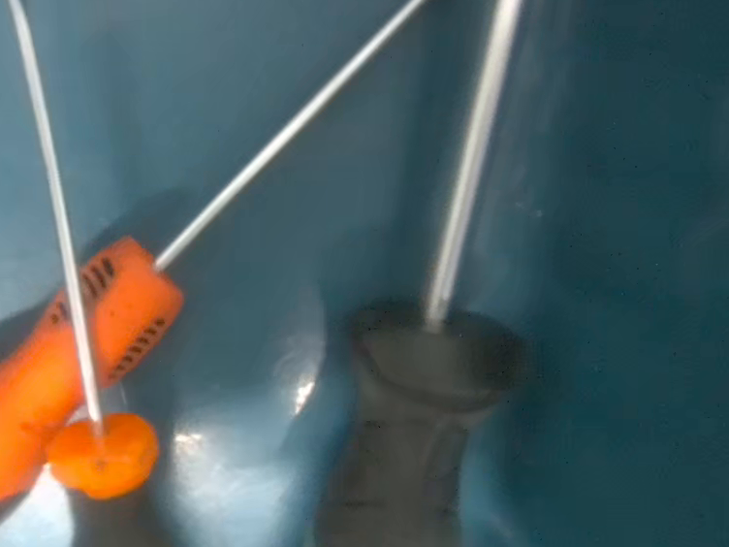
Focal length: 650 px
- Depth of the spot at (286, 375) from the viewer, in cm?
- It's 13.2 centimeters away.
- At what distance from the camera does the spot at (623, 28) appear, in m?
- Roughly 0.118 meters from the viewpoint.
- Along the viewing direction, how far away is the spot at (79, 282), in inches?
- It's about 4.2 inches away.
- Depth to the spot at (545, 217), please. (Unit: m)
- I'd estimate 0.129 meters.
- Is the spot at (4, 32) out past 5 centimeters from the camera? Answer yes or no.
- Yes
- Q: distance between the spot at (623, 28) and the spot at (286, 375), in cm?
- I'd say 7.1 centimeters.
